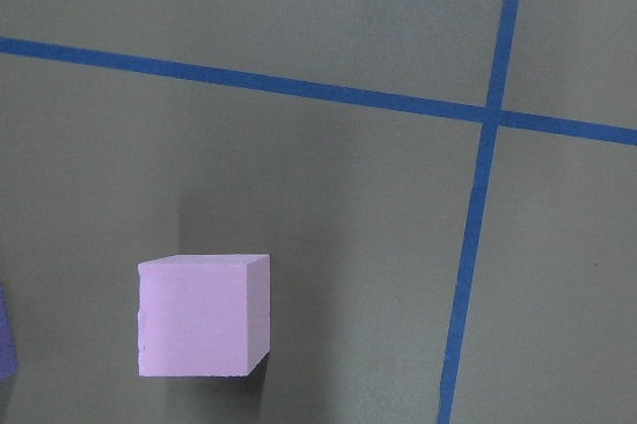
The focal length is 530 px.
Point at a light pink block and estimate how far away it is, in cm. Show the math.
Position in the image: (204, 304)
Endpoints: (139, 315), (269, 315)
Size in the image = 269 - 139 = 130 px
Real size: about 7.6 cm
Distance from the camera = focal length * real size / size in the image = 530 * 7.6 / 130 = 31.0 cm
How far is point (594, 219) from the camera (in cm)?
34.9
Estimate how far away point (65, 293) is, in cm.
35.7
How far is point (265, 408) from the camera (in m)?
0.359
